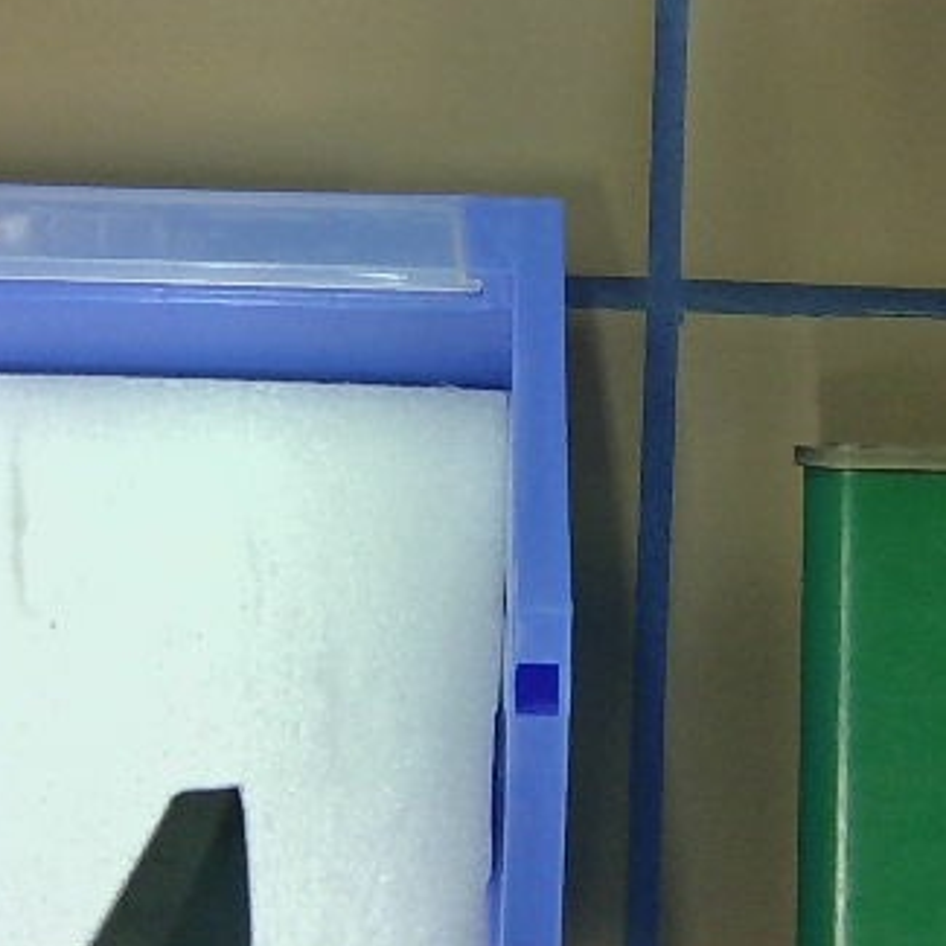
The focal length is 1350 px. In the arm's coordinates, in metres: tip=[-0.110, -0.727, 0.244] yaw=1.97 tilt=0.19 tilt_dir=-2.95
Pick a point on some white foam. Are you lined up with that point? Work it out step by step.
White foam: at (158, 586)
Going straight down, the gripper lands at: (561, 584)
Error right in the image: about -0.112 m
Error up in the image: about 0.005 m
Image right, in the arm's axes = (cos(yaw), sin(yaw)) = (cos(1.97), sin(1.97)) = (-0.389, 0.921)
Image up, in the arm's axes = (-sin(yaw), cos(yaw)) = (-0.921, -0.389)
Move = error right * image right + error up * image up = -0.112 * (-0.389, 0.921) + 0.005 * (-0.921, -0.389) = (0.039, -0.105) m
Target = tip + move = (-0.110, -0.727) + (0.039, -0.105) = (-0.071, -0.832) m
Distance to move = sqrt(0.039^2 + (-0.105)^2) = 0.112 m
Lined up (within 0.02 m)? 0.112 >= 0.02, so no
